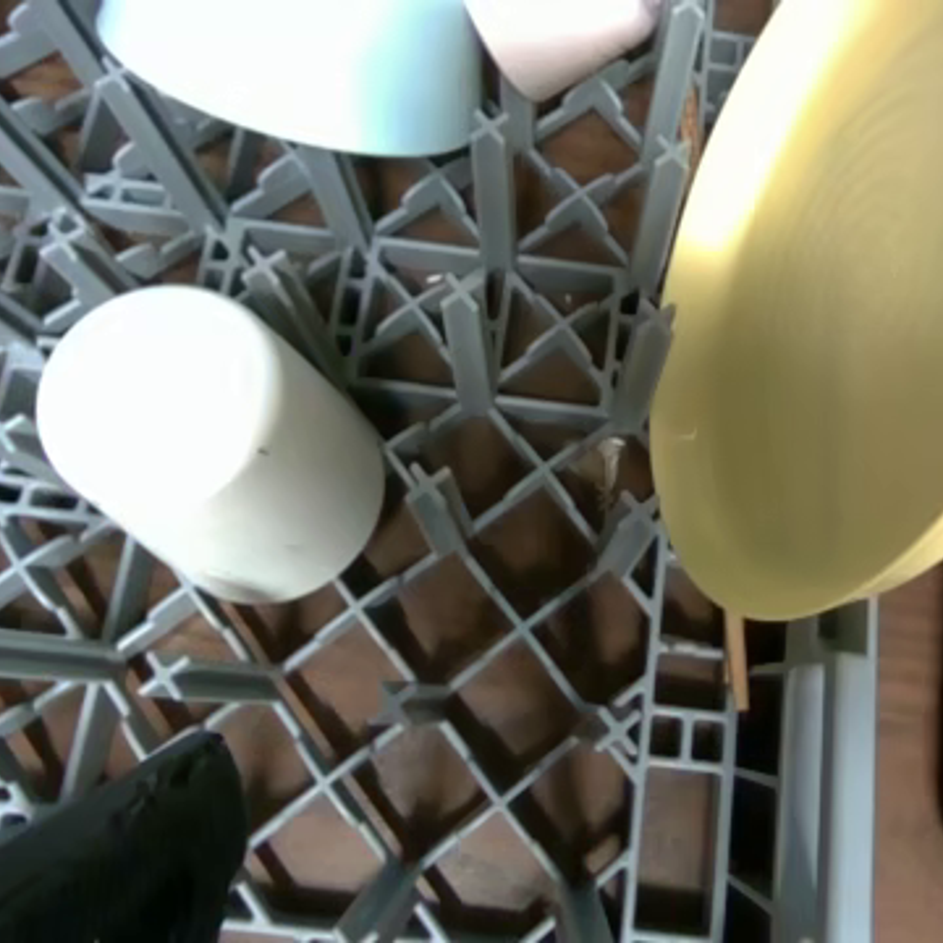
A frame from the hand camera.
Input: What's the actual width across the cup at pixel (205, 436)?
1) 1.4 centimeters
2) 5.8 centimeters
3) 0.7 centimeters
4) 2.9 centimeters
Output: 2)
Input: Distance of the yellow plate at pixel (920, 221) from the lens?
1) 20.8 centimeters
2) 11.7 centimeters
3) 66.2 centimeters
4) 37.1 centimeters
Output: 1)
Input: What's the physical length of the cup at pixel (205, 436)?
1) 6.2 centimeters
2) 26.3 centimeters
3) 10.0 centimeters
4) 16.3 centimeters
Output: 3)
